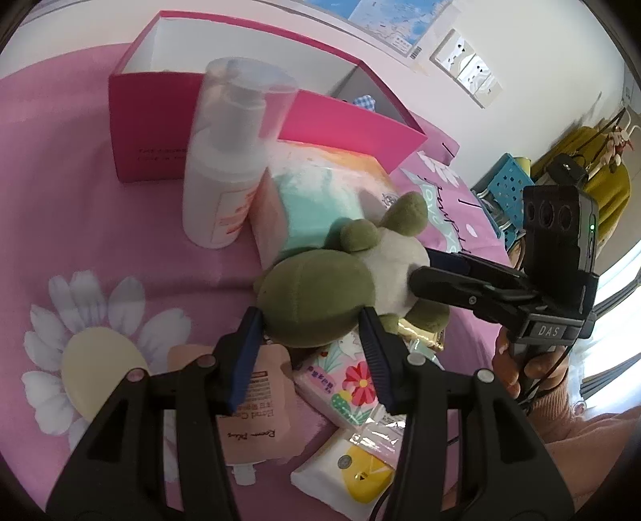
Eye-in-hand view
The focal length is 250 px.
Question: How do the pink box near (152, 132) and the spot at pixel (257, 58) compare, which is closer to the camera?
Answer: pink box near (152, 132)

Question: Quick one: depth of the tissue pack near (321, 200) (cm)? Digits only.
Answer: 14.4

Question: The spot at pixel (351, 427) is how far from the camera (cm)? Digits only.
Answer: 11.7

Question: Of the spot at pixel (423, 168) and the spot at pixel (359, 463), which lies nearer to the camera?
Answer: spot at pixel (359, 463)

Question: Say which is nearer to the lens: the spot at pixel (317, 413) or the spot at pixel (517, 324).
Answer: spot at pixel (517, 324)

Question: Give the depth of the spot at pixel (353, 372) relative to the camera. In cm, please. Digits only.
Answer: 13.1

